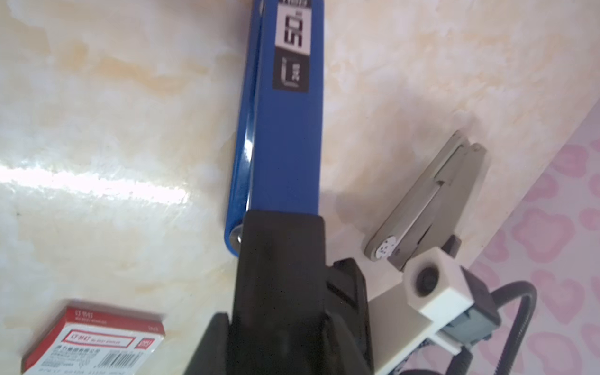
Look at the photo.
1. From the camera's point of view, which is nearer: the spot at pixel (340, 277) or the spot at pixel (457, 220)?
spot at pixel (340, 277)
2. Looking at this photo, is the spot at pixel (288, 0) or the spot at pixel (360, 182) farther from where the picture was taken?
spot at pixel (360, 182)
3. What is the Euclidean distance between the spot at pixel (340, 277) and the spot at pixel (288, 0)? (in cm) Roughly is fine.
18
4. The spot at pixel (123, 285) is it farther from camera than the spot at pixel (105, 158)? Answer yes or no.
Yes
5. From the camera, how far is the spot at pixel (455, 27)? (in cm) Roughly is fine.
24
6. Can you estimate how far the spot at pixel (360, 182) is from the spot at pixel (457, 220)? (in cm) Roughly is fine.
10
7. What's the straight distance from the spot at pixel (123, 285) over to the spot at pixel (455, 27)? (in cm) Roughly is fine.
28
